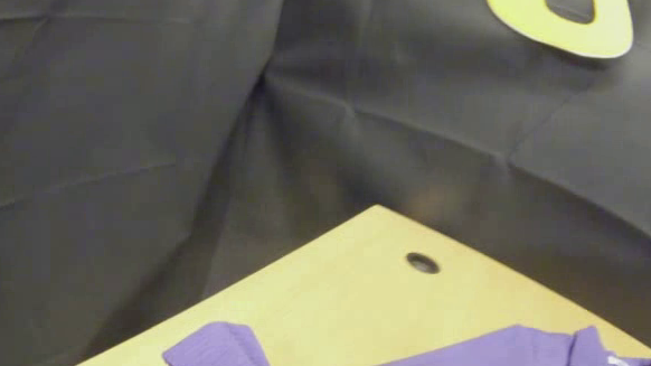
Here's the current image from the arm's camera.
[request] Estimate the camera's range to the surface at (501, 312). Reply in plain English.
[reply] The photo places the surface at (501, 312) at a depth of 0.49 m.
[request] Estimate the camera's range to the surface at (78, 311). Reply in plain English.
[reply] The photo places the surface at (78, 311) at a depth of 0.64 m.
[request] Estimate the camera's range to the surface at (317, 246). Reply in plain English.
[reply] The photo places the surface at (317, 246) at a depth of 0.55 m.
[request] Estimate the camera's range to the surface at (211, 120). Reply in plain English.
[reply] The photo places the surface at (211, 120) at a depth of 0.89 m.
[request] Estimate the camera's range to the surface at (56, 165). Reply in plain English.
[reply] The photo places the surface at (56, 165) at a depth of 0.54 m.
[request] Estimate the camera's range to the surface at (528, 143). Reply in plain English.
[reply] The photo places the surface at (528, 143) at a depth of 0.62 m.
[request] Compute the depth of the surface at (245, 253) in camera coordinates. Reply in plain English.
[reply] From the viewpoint of this photo, the surface at (245, 253) is 1.08 m away.
